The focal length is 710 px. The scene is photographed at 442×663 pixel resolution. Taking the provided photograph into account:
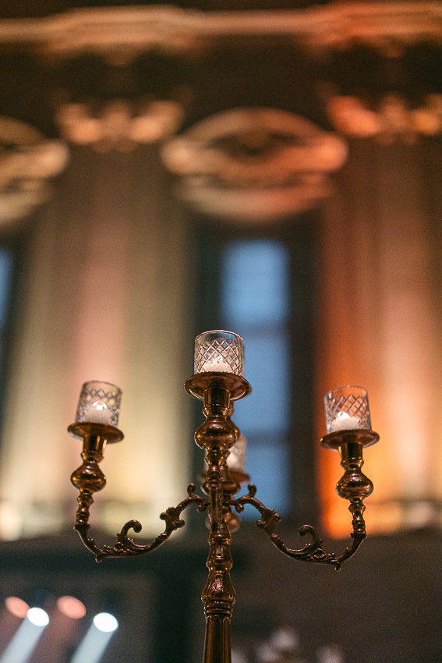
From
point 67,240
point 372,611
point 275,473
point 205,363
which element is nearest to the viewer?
point 205,363

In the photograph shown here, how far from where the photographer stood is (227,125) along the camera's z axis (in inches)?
151

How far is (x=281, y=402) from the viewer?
3.16 m

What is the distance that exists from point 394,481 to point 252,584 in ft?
2.25

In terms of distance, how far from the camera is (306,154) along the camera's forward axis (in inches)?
146

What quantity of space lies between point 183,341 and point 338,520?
1057mm

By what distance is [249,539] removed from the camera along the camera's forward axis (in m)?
2.77

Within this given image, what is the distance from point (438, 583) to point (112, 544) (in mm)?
1235

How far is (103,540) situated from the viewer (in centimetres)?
280

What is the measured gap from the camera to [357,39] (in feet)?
12.9

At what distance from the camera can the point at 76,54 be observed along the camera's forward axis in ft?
13.3

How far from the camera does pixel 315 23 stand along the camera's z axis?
3996 millimetres

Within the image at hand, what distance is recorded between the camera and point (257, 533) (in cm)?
280

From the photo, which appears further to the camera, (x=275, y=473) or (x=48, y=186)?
(x=48, y=186)

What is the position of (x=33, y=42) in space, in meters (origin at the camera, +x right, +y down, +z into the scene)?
(-1.09, -1.68, 4.12)

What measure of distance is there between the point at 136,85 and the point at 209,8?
2.05 feet

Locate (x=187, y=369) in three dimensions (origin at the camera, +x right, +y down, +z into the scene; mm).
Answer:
(-152, 171, 3201)

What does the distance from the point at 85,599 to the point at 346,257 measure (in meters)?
1.90

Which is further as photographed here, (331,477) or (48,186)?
(48,186)

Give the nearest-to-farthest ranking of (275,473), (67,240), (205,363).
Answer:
(205,363) → (275,473) → (67,240)

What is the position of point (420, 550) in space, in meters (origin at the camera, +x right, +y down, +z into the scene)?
(0.75, 0.82, 2.64)

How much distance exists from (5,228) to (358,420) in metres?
2.60

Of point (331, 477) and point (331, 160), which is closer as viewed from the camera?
point (331, 477)
